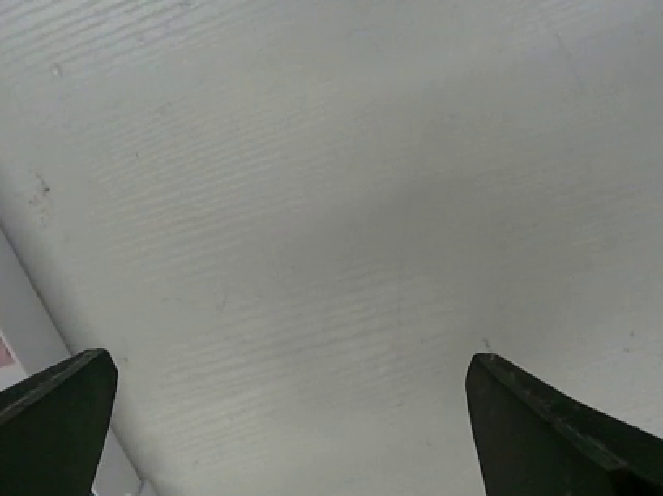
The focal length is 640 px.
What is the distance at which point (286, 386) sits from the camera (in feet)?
0.945

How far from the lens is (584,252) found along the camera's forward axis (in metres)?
0.273

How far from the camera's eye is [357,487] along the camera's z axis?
1.008ft

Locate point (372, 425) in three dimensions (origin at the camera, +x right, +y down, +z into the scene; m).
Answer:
(0.019, 0.084, 0.297)

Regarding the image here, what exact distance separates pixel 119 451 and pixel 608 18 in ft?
0.903

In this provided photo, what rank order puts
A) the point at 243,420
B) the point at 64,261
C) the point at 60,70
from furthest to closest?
the point at 243,420
the point at 64,261
the point at 60,70

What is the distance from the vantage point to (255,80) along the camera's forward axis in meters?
0.246

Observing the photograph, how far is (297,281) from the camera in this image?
0.273 m

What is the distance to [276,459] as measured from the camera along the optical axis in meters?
0.301

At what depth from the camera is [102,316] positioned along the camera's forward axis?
0.899 ft

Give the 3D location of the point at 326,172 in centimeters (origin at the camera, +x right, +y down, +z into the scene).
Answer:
(-0.2, -3.0, 25.9)

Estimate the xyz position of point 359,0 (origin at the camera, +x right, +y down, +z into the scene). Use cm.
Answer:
(1.0, -9.0, 23.9)

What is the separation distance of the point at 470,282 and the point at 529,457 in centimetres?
17.3

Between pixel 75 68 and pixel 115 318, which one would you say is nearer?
pixel 75 68

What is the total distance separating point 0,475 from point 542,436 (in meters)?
0.085

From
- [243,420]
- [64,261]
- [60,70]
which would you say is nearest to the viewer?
[60,70]

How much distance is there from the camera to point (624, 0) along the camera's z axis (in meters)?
0.243

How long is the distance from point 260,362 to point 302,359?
19mm

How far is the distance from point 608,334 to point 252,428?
0.555 ft

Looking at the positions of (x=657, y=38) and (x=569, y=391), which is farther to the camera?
(x=569, y=391)

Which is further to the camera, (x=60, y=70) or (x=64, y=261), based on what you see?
(x=64, y=261)

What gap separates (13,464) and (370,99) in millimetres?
190

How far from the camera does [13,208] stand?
0.844 ft
